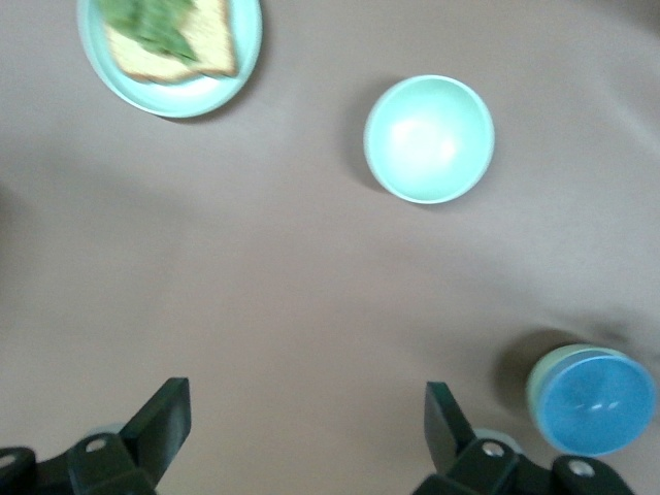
Along the line the hand is pointing, how far ahead of the fingertips does the pale mint bowl at (430, 139) lie? 32.3 cm
The pale mint bowl at (430, 139) on the left side of the tool? (yes/no) no
On which side, left or right, of the fingers is the green plate at (156, 103)? left
Is the green plate at (156, 103) beyond where the jaws end up after a 60 cm advance along their pointing direction? (yes/no) no
